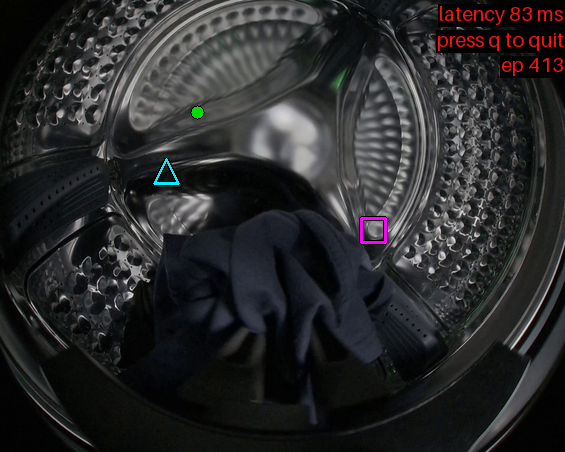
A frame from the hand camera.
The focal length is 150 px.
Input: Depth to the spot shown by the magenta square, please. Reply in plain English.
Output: It's roughly 22 cm from the lens.
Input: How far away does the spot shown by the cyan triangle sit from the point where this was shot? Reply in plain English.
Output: The camera is 14 cm from the spot shown by the cyan triangle.
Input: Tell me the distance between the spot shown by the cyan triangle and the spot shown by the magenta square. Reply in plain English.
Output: I get 30 cm.
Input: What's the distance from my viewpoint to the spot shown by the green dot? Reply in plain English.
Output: Maybe 12 cm.
